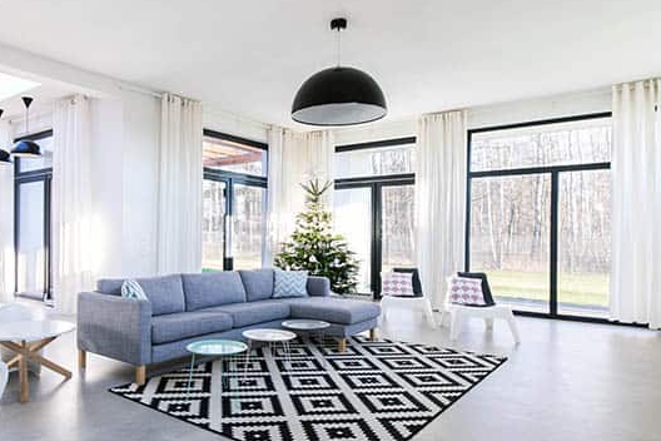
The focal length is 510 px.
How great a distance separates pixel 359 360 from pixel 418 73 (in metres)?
3.50

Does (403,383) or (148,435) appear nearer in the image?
(148,435)

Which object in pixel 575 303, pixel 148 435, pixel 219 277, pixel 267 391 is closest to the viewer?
pixel 148 435

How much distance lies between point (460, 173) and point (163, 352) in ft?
18.1

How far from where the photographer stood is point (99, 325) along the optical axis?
400 cm

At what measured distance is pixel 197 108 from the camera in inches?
289

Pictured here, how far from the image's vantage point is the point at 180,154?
7.10 metres

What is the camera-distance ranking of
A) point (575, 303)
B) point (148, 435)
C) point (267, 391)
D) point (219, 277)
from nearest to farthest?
1. point (148, 435)
2. point (267, 391)
3. point (219, 277)
4. point (575, 303)

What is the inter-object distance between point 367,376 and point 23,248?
6928 millimetres

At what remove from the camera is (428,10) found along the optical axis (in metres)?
4.65

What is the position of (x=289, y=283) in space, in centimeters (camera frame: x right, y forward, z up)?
(-51, 604, -75)

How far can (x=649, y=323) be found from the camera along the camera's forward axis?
22.4ft

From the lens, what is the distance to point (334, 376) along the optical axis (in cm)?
419

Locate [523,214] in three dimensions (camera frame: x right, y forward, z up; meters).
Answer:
(2.72, 7.90, 0.07)

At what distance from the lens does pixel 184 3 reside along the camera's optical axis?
4.29m

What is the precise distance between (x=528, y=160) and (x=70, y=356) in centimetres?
659

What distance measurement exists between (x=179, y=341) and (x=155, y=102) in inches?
160

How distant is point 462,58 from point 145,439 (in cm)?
499

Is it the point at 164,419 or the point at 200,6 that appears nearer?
the point at 164,419

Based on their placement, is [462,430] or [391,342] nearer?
[462,430]

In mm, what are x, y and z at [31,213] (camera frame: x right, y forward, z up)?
(-5115, 8111, 124)

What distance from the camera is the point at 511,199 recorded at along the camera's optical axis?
7975mm

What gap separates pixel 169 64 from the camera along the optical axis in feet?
19.1
